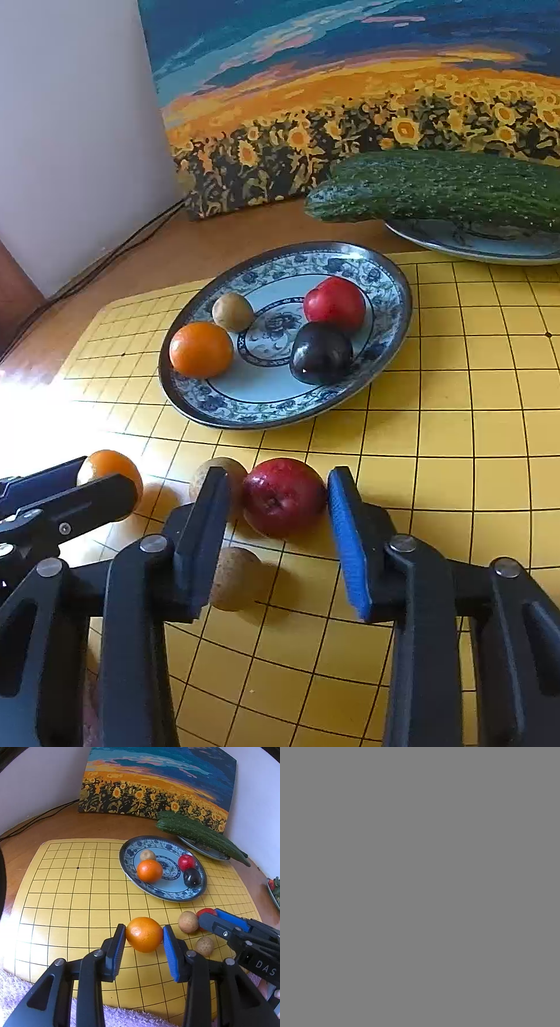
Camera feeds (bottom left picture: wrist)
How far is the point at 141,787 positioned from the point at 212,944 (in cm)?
38.8

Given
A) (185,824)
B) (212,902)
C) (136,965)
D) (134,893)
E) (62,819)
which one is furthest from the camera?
(62,819)

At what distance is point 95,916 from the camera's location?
0.458 feet

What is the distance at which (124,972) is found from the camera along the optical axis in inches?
4.30

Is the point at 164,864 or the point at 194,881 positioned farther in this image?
the point at 164,864

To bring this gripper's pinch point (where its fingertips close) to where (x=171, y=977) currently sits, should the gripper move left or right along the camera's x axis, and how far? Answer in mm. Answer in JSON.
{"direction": "right", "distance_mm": 31}

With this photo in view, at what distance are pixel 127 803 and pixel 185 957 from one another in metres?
0.37

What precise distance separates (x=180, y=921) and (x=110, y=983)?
102 millimetres

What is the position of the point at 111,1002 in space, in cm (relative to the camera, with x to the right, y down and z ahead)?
(-2.8, 10.8, 8.6)

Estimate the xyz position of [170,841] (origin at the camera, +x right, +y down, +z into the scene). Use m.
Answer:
(0.061, -0.093, 0.249)

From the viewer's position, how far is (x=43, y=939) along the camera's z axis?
105mm

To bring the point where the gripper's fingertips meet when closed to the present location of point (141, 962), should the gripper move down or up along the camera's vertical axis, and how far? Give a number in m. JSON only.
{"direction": "down", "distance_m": 0.036}

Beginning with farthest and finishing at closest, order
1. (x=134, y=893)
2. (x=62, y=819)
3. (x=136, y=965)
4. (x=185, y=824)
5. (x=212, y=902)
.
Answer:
(x=62, y=819), (x=185, y=824), (x=212, y=902), (x=134, y=893), (x=136, y=965)

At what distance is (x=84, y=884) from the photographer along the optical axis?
0.16m

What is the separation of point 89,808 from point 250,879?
0.52m

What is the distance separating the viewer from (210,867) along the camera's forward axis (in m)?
0.26

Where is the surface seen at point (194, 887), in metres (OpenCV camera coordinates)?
(0.085, 0.001, 0.192)

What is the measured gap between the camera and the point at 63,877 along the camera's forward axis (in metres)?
0.16

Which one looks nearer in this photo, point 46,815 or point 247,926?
point 247,926

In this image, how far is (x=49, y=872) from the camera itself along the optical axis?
159 millimetres

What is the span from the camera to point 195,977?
0.05 metres

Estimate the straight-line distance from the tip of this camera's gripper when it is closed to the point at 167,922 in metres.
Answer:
0.04

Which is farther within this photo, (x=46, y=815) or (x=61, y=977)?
(x=46, y=815)

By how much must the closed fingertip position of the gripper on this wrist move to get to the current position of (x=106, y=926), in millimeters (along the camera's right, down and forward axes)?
(-39, 1, 7)

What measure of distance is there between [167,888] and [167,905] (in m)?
0.03

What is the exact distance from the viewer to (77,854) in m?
0.19

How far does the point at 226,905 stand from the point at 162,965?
0.526ft
